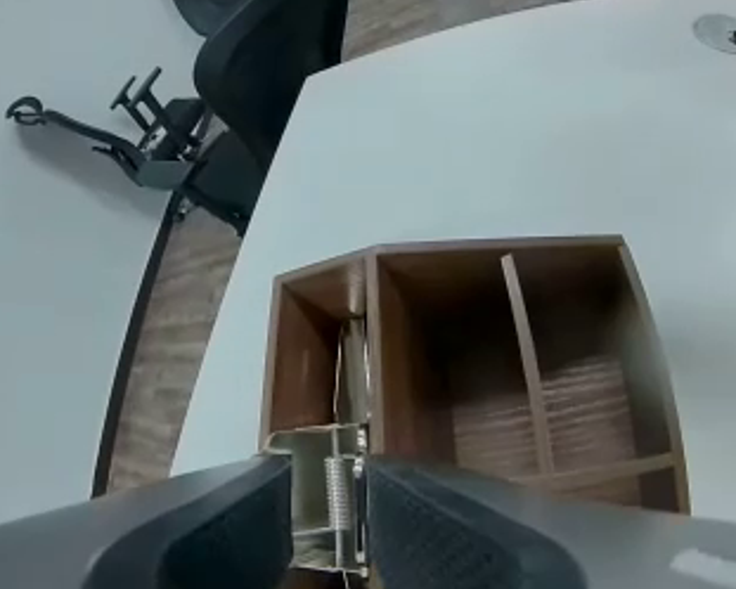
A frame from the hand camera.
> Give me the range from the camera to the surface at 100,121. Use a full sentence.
Along the camera's viewing axis, the surface at 100,121 is 125.3 in out.
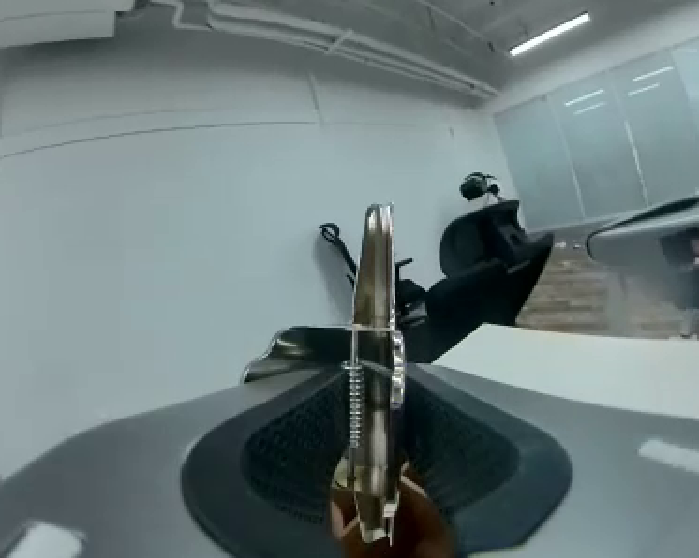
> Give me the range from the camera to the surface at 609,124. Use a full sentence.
Along the camera's viewing axis, the surface at 609,124 is 214.7 in out.
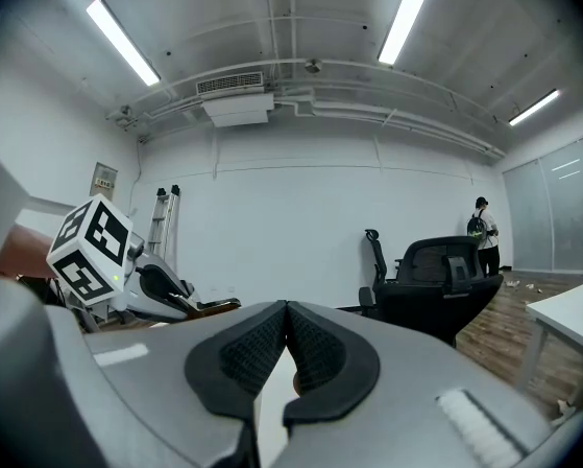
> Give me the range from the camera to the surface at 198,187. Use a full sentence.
Along the camera's viewing axis, the surface at 198,187 is 172.5 in out.
